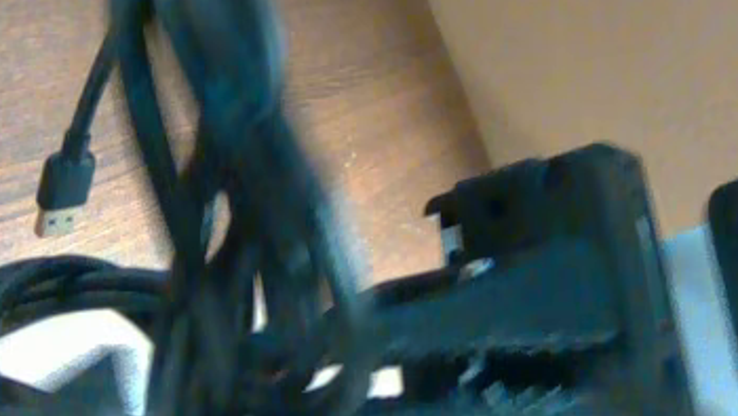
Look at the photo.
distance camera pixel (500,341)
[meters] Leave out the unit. 0.130
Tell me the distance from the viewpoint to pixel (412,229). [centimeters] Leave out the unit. 68.3
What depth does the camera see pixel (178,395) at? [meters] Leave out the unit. 0.113
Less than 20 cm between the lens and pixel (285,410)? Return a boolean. True
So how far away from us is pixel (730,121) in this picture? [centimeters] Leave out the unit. 70.6
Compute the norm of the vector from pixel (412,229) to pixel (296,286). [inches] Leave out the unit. 22.7
